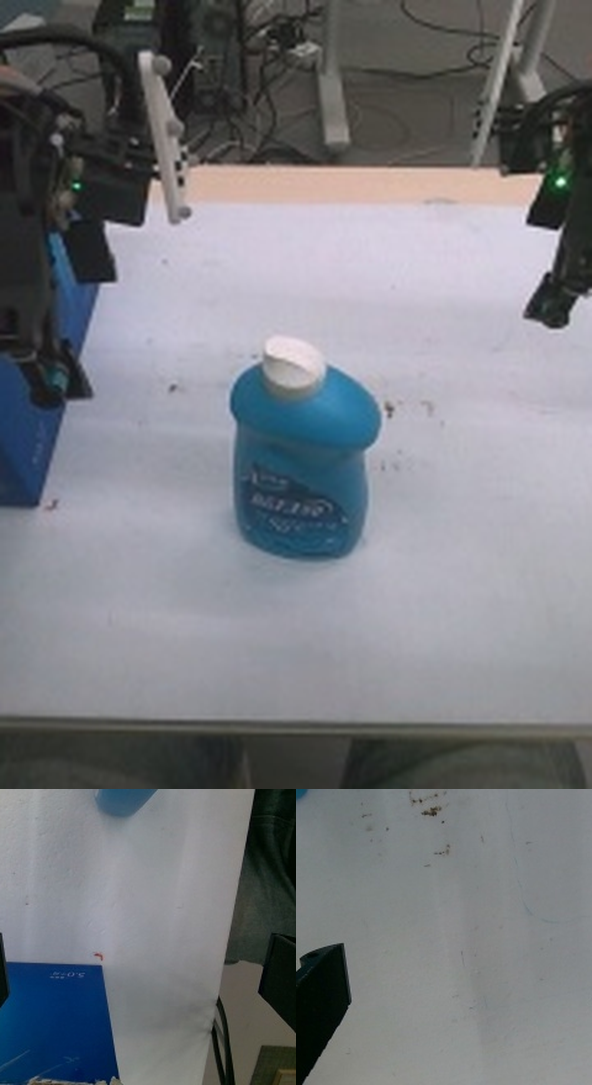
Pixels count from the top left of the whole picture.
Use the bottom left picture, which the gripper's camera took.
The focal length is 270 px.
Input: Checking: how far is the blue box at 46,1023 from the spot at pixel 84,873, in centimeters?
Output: 15.0 cm
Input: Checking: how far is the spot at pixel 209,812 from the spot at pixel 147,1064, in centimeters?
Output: 29.6 cm
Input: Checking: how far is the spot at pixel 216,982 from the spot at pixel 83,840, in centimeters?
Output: 21.8 cm
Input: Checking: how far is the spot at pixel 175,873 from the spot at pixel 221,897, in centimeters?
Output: 5.8 cm
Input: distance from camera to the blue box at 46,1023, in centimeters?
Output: 17.7 cm
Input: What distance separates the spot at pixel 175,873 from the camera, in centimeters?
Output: 28.3 cm
